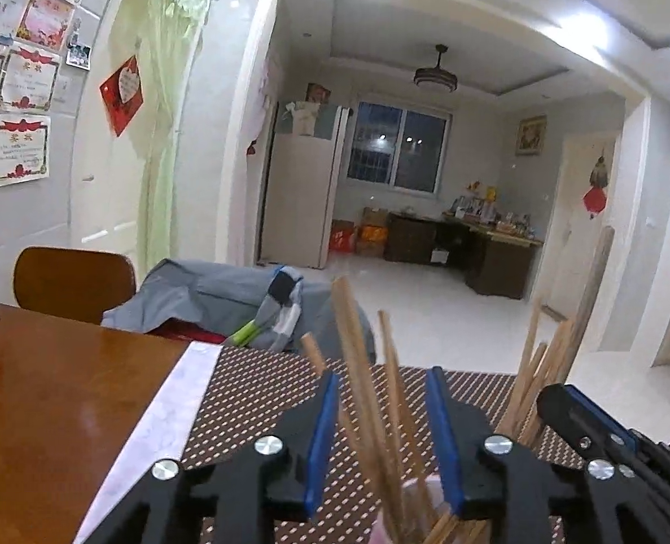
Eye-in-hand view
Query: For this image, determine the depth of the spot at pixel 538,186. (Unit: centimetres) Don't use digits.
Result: Three hundred fifty-nine centimetres.
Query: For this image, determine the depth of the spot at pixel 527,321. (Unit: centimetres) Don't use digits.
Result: Two hundred ninety-three centimetres.
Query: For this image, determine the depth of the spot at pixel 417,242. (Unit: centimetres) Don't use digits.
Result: Four hundred fifty-seven centimetres.
